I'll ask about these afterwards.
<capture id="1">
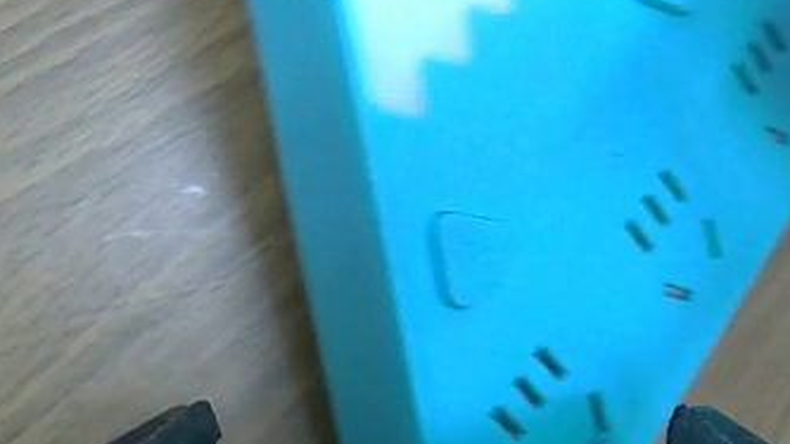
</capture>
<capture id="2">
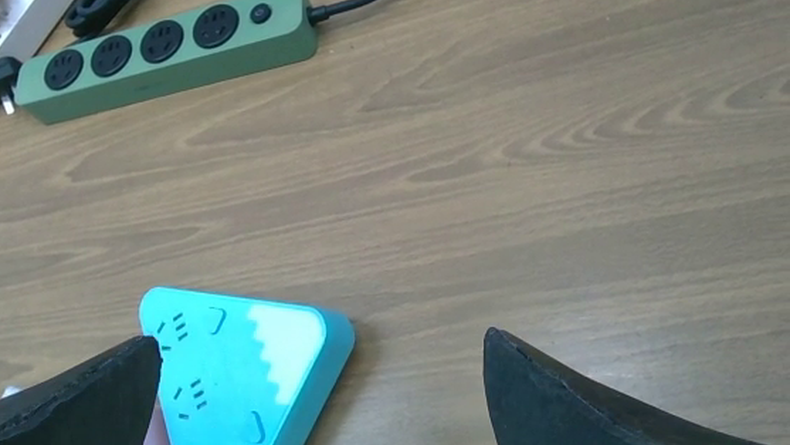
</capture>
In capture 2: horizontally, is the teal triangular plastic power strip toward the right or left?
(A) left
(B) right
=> (A)
